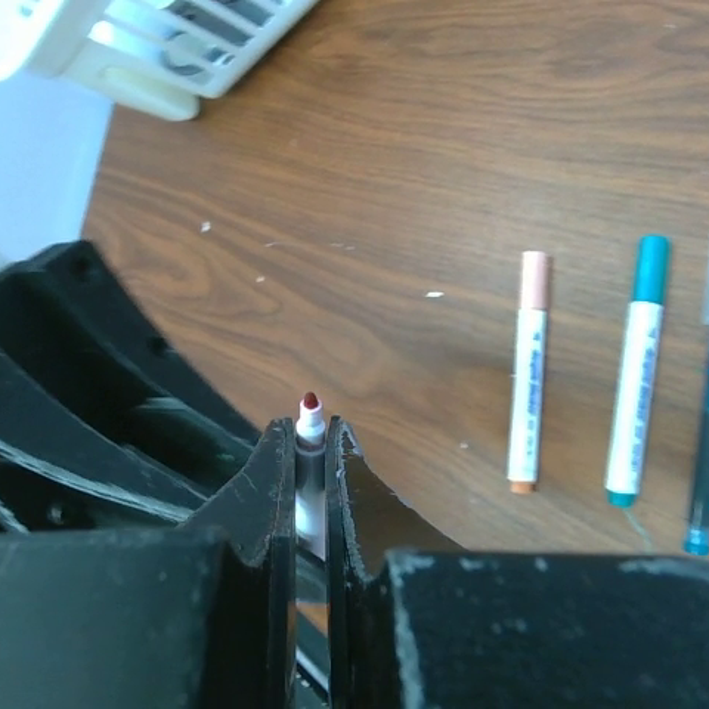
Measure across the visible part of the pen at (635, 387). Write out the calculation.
Real size: about 12.2 cm
Edges: (620, 505), (655, 236)
Size in the image = sqrt((655 - 620)^2 + (505 - 236)^2) = 271 px
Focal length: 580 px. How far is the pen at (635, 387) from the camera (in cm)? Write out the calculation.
Distance = focal length * real size / size in the image = 580 * 12.2 / 271 = 26.1 cm
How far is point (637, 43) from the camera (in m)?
0.28
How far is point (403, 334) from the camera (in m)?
0.35
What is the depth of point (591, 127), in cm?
28.7
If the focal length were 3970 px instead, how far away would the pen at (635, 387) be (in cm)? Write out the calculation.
Distance = focal length * real size / size in the image = 3970 * 12.2 / 271 = 178.7 cm
